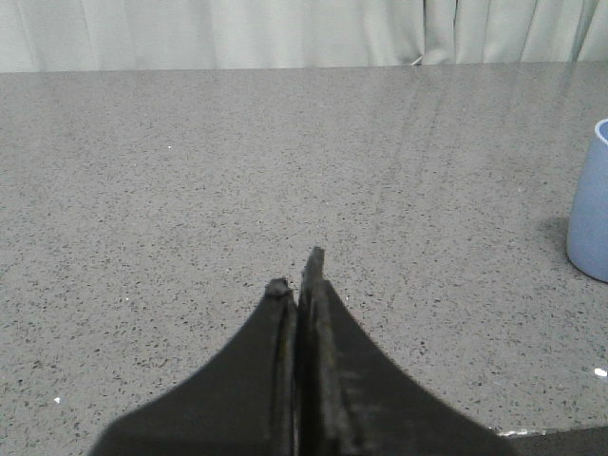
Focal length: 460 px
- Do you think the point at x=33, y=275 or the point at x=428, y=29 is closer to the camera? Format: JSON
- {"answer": "point at x=33, y=275"}
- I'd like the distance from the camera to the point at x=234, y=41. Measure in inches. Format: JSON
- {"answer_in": 29.1}
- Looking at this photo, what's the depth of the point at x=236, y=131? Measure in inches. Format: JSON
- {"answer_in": 22.0}
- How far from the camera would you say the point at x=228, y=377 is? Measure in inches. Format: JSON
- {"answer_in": 2.9}
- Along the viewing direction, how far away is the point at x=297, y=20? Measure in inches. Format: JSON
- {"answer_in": 28.8}
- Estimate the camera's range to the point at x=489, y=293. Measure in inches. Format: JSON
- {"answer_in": 13.3}
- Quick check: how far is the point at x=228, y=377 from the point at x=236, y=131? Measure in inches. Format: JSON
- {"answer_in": 19.9}
